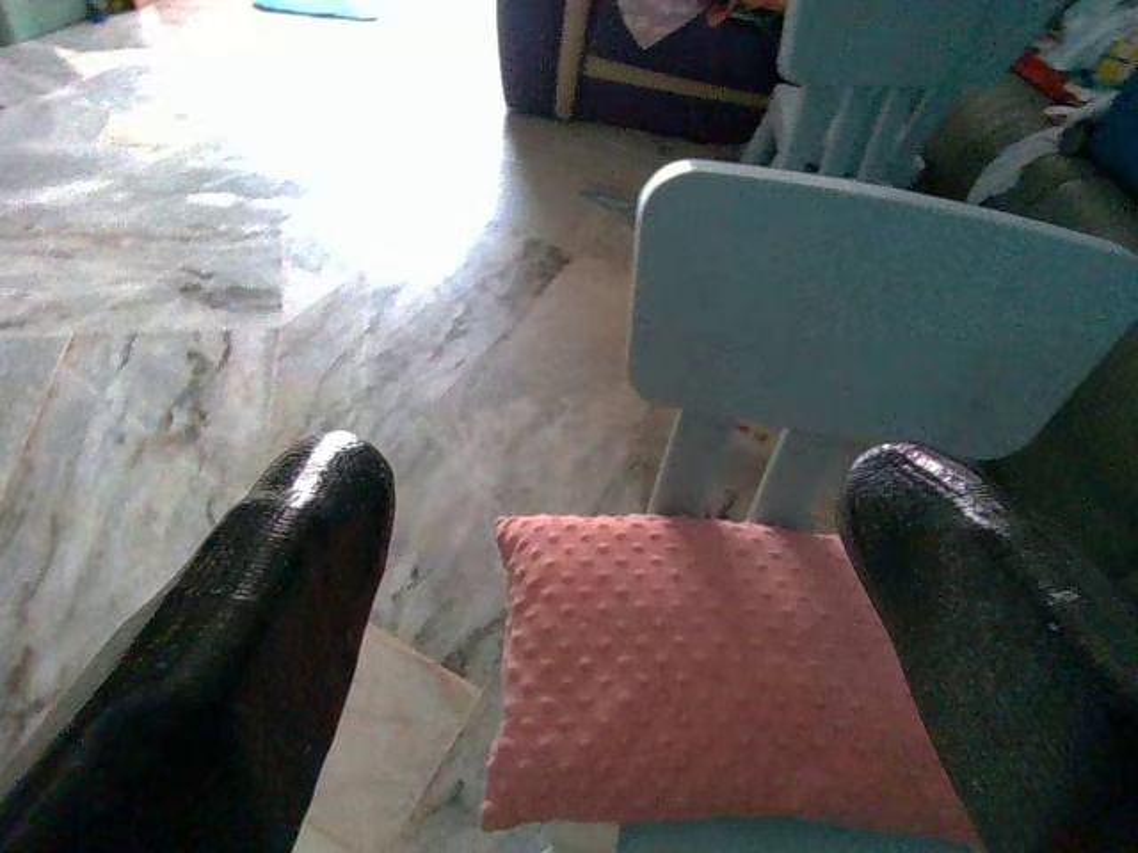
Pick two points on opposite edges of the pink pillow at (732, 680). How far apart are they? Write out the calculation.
Real span ≈ 22.1 cm
Opposite edges: (729, 814), (736, 522)
Span in pixels = √((736 - 729)² + (814 - 522)²) = 292 px
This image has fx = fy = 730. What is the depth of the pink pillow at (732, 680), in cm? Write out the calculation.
Distance = focal length × real span / span in pixels = 730 × 22.1 / 292 = 55.3 cm
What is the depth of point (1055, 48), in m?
1.356
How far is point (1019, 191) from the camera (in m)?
1.156
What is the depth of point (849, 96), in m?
1.155
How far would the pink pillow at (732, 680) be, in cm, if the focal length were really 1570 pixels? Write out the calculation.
Distance = focal length × real span / span in pixels = 1570 × 22.1 / 292 = 118.8 cm
